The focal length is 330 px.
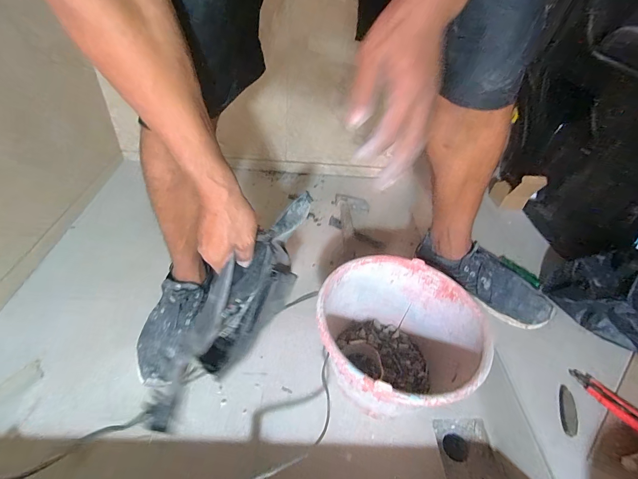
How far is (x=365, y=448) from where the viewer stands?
580 mm

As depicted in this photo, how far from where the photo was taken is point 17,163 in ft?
2.336

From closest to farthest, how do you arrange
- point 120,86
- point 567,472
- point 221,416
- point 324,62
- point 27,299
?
point 120,86 < point 567,472 < point 221,416 < point 27,299 < point 324,62

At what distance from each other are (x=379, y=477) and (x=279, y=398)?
216mm

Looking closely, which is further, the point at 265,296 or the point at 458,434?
the point at 458,434

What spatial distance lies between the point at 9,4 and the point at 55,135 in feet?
0.873

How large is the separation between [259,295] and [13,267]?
62.4 centimetres

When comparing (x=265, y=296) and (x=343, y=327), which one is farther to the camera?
(x=343, y=327)

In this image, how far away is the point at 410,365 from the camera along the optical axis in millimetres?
695

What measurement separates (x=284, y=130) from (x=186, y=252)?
2.139 ft

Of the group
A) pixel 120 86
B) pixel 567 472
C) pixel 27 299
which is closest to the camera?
pixel 120 86

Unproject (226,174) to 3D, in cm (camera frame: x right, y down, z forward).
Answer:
(-11.0, -7.6, 38.9)

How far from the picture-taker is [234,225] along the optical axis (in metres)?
0.406

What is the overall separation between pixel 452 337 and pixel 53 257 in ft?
3.158

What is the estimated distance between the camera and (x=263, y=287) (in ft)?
1.650

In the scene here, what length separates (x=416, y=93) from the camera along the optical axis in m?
0.319

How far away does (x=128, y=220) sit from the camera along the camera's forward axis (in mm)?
941

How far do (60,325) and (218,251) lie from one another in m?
0.539

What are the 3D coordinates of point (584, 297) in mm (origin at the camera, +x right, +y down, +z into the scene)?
(557, 122, 690)

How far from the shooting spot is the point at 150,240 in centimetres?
89.1

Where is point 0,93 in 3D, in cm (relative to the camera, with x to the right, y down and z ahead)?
(-64.6, -29.6, 66.9)

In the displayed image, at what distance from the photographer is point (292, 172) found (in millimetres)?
1240
